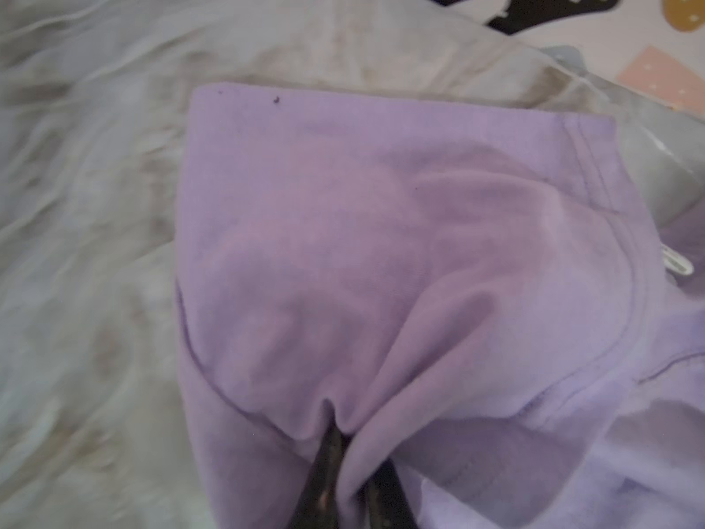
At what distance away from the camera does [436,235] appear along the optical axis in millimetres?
115

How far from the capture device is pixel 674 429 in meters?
0.106

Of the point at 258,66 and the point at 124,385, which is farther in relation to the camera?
the point at 258,66

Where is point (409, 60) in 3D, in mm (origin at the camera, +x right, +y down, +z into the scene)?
(24, -81, 130)

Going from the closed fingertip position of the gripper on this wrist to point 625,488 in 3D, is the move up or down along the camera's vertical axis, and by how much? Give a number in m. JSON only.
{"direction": "down", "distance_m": 0.020}

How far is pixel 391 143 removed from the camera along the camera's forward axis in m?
0.122

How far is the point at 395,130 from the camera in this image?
0.122 meters

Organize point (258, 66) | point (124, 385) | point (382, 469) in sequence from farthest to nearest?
1. point (258, 66)
2. point (124, 385)
3. point (382, 469)

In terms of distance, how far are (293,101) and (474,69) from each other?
8.1 centimetres

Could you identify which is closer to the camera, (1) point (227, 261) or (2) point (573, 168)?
(1) point (227, 261)

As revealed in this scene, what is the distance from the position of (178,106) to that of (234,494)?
0.422 ft

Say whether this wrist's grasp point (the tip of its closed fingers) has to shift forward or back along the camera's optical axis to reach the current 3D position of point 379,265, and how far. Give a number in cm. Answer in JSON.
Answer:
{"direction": "forward", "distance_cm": 1.9}

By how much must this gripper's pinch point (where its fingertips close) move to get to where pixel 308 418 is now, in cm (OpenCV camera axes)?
(-1.4, -0.8, 0.3)

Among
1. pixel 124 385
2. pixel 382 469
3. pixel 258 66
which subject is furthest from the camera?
pixel 258 66

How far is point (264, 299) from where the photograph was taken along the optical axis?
103 millimetres

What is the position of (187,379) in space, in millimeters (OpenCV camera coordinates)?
(-54, 35, 97)

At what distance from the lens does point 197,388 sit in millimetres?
96

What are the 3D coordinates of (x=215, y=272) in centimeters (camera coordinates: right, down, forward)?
(-4.7, 0.3, 10.2)

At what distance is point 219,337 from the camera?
0.100m

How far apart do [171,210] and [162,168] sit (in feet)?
0.050

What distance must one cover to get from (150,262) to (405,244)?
0.299ft

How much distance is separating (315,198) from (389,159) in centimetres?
3.4

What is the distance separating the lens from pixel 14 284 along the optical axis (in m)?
0.099

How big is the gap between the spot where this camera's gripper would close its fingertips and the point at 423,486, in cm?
3.0

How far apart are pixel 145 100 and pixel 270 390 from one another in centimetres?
10.9

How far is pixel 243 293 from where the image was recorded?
4.03 inches

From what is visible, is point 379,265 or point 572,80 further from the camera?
point 572,80
